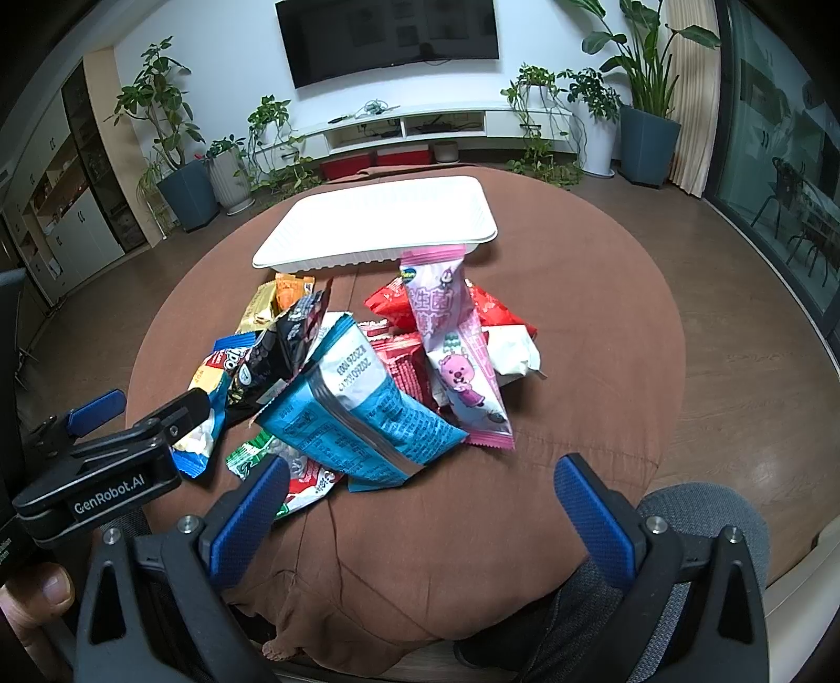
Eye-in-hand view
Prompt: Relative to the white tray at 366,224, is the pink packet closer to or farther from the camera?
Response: closer

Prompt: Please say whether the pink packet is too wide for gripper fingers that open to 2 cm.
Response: Yes.

